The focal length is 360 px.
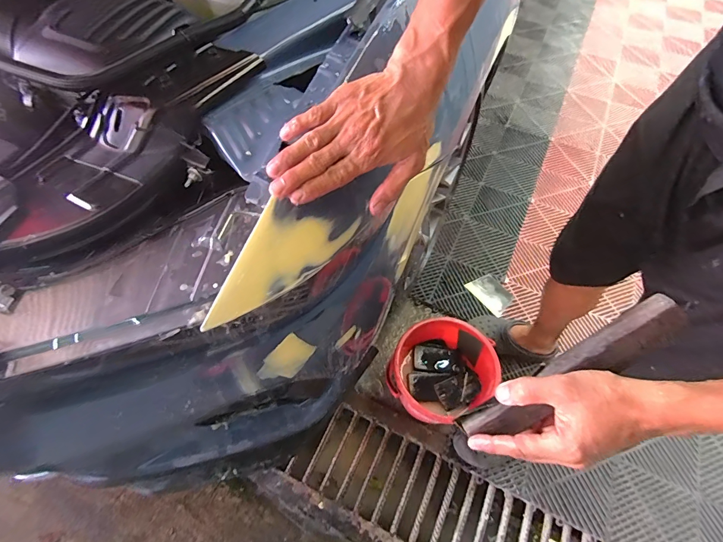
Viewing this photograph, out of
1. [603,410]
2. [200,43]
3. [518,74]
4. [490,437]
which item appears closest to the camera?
[603,410]

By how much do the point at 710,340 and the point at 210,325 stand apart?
22.72 inches

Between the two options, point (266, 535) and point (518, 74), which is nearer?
point (266, 535)

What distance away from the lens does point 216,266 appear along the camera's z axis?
0.403 m

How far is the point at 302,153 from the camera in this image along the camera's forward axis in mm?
364

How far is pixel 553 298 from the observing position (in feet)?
2.810

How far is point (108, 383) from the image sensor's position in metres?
0.439

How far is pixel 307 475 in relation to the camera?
961mm

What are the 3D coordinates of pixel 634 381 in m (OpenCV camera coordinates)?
(0.242, 0.098, 0.322)

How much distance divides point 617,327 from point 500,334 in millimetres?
753

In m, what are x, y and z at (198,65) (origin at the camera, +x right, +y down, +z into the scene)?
(-0.197, -0.249, 0.440)

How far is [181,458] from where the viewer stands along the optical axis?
2.406 ft

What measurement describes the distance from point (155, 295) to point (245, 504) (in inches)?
30.74

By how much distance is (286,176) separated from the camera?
0.362 metres

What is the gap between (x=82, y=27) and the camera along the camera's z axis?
46.6cm

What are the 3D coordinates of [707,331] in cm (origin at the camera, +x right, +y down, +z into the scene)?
(41.6, 7.3, 43.7)

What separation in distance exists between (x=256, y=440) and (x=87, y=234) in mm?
533

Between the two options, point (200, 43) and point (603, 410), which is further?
point (200, 43)

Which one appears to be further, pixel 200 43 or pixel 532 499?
pixel 532 499

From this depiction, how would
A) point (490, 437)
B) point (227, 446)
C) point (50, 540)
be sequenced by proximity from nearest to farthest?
point (490, 437)
point (227, 446)
point (50, 540)

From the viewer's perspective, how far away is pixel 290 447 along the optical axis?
79.4 cm

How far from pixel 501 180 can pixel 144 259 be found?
4.614ft

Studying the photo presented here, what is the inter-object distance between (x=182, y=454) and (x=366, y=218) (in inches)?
25.16
